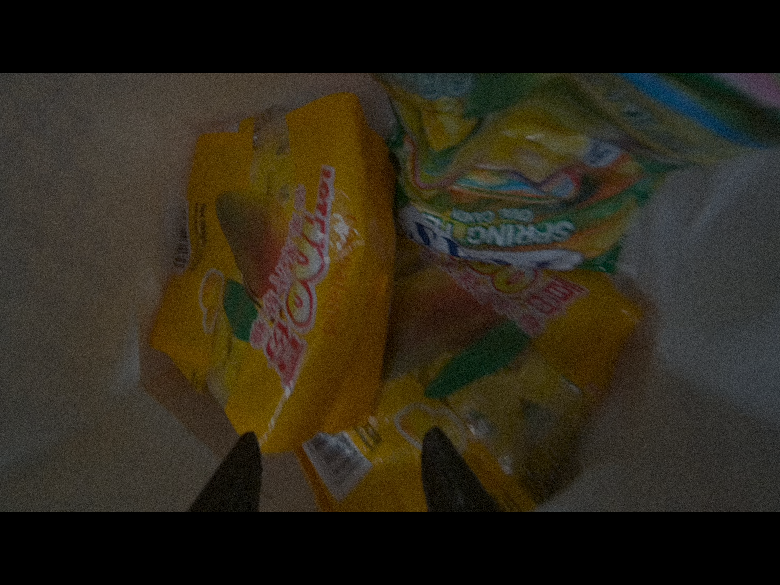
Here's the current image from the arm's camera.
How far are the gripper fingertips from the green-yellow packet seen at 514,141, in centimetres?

11.2 cm.

